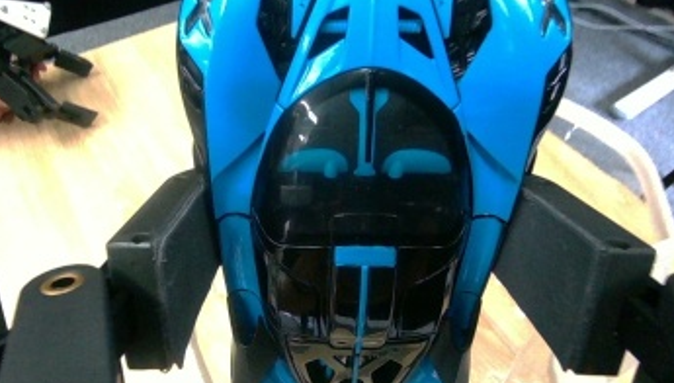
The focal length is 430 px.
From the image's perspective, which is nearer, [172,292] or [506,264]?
[172,292]

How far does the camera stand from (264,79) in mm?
69

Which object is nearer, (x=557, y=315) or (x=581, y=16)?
(x=557, y=315)

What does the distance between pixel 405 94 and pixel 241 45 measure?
1.08 inches

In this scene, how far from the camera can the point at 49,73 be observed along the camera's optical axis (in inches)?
21.07

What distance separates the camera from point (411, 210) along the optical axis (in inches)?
2.95

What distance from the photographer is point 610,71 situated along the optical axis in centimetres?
171.1

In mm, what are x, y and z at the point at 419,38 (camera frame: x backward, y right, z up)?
(-67, 13, 24)

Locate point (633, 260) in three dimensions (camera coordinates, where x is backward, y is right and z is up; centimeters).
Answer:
(-6.8, 4.5, -1.1)

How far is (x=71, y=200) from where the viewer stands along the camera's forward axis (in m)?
0.428

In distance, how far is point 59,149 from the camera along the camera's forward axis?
1.522 ft

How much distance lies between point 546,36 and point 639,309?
0.045 metres

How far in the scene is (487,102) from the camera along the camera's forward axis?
0.235 ft

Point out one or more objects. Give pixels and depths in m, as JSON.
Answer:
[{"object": "car", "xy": [368, 137], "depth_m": 0.069}]

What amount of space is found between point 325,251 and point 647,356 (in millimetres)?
51

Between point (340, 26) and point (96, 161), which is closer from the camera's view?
point (340, 26)

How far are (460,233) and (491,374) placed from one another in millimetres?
342

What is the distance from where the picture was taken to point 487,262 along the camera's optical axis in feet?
0.286
